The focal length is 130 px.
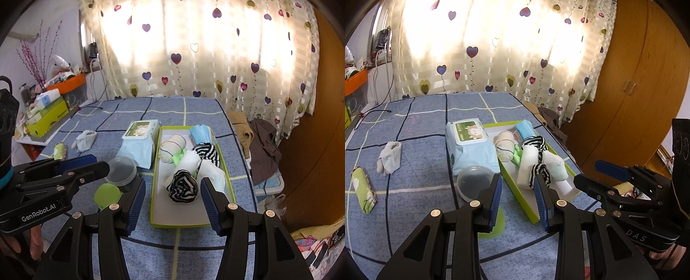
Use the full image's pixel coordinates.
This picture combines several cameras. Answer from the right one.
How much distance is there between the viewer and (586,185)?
12.4 centimetres

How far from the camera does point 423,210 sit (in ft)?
0.58

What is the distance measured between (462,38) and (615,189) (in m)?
0.75

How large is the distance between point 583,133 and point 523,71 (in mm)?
703

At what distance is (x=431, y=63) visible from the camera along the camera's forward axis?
16.47 inches

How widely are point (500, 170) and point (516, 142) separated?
0.10m

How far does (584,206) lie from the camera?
271mm

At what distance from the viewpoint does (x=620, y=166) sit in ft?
0.45

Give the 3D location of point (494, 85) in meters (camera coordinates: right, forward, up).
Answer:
(-0.125, 0.686, 0.332)

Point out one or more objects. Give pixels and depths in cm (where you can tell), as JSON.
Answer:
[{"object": "grey sock", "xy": [390, 157]}, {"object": "clear tub", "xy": [476, 183]}, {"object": "wipes pack", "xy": [472, 146], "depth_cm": 24.2}, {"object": "green roll", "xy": [363, 190]}]

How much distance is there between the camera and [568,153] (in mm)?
400

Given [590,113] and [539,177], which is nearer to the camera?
[539,177]

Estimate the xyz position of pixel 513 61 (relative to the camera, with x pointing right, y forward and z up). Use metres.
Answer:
(-0.017, 0.626, 0.460)

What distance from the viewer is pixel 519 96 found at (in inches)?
31.07

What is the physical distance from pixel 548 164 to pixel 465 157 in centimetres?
18.0

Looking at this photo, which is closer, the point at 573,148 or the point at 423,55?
the point at 423,55

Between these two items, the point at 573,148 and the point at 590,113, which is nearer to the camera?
the point at 590,113

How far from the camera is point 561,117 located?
1.04 meters
